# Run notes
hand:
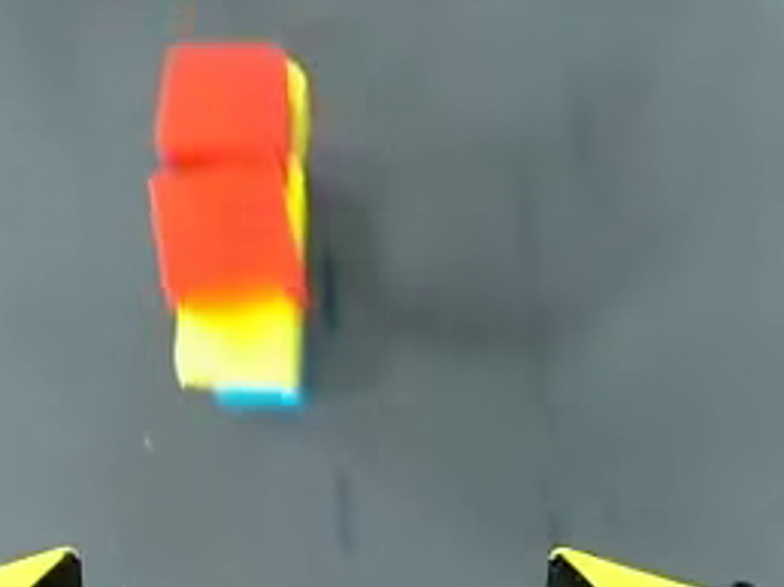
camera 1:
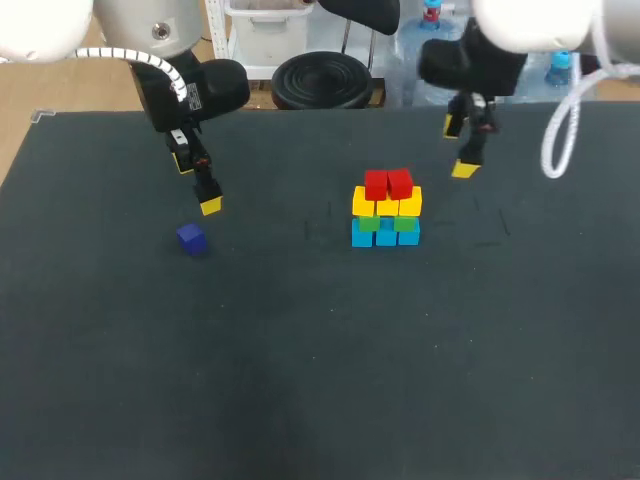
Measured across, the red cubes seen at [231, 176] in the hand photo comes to 3.2 centimeters.
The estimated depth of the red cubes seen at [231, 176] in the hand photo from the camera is 14.2 centimeters.
